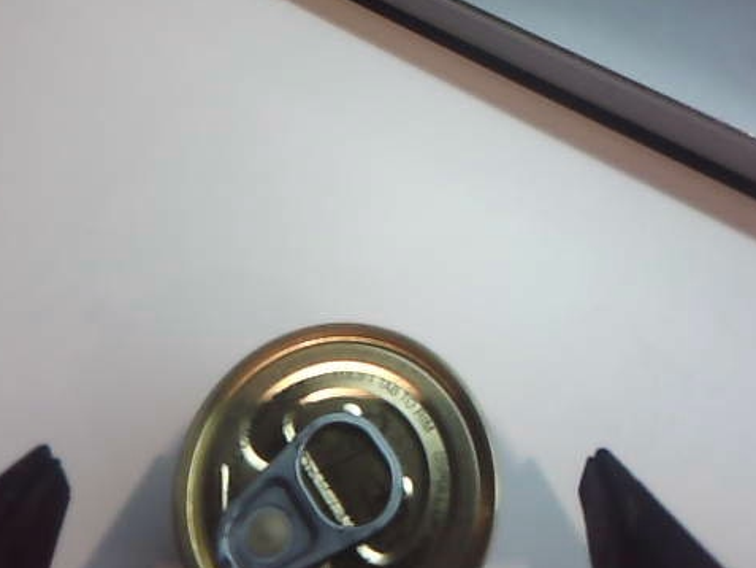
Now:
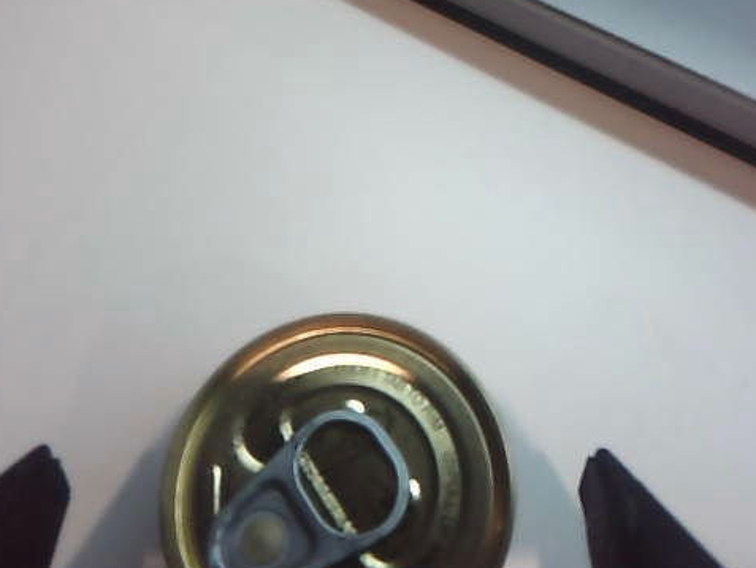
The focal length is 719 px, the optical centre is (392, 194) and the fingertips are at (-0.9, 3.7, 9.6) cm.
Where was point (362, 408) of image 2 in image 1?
[359, 411]
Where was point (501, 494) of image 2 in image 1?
[487, 488]
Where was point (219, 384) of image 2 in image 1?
[226, 390]
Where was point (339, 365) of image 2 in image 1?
[338, 371]
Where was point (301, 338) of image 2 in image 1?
[303, 346]
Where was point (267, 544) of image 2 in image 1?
[271, 537]
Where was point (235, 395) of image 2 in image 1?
[241, 400]
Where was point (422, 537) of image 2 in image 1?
[414, 529]
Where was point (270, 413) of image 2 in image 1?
[273, 415]
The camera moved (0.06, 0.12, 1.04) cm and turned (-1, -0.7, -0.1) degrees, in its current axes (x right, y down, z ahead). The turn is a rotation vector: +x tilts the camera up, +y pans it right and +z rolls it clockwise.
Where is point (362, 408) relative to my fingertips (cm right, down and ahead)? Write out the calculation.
Same point in image 1: (359, 411)
Lens distortion: small
Without the rotation = (359, 411) rotated by (1, 0.7, 0.1) degrees = (368, 397)
Parallax in y = 397 - 408 = -11 px
Pixels from centre = 397 - 194 = 203 px
Depth = (focal length × move down - pixels from centre × move ahead) / parallax = (719 × 0.12 - 203 × 1.04) / (-11) = (86.28 - 211.12) / (-11) = -124.84 / (-11) = 11.3 cm
Right of the camera = (x - centre x) × depth / focal length = (362 - 392) × 11.3 / 719 = -0.5 cm
Down from the camera = (y - centre y) × depth / focal length = (408 - 194) × 11.3 / 719 = 3.4 cm
From the fingertips = (right, down, depth) - fingertips = (-0.5, 3.4, 11.3) - (-0.9, 3.7, 9.6) = (0.4, -0.3, 1.7) cm
Would closing now pinch that exact spot? no
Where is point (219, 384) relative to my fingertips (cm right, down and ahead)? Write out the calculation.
Same point in image 1: (226, 390)
Lens distortion: small
Without the rotation = (226, 390) rotated by (1, 0.7, 0.1) degrees = (236, 376)
Parallax in x = 236 - 219 = 17 px
Pixels from centre = 236 - 392 = -156 px
Depth = (focal length × move right - pixels from centre × move ahead) / parallax = (719 × 0.06 - (-156) × 1.04) / 17 = (43.14 - (-162.24)) / 17 = 205.38 / 17 = 12.1 cm
Right of the camera = (x - centre x) × depth / focal length = (219 - 392) × 12.1 / 719 = -2.9 cm
Down from the camera = (y - centre y) × depth / focal length = (384 - 194) × 12.1 / 719 = 3.2 cm
From the fingertips = (right, down, depth) - fingertips = (-2.9, 3.2, 12.1) - (-0.9, 3.7, 9.6) = (-2.0, -0.5, 2.5) cm
Would closing now pinch that exact spot? no
